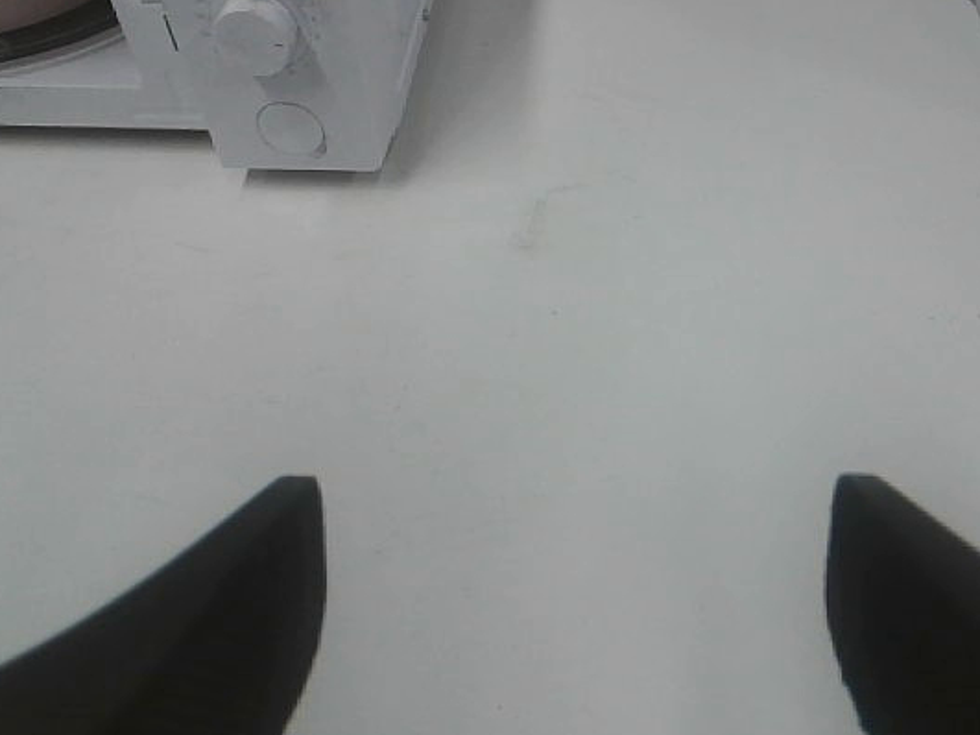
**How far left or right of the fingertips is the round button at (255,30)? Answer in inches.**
5.8 in left.

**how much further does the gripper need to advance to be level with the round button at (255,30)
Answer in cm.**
The round button at (255,30): 36.3 cm.

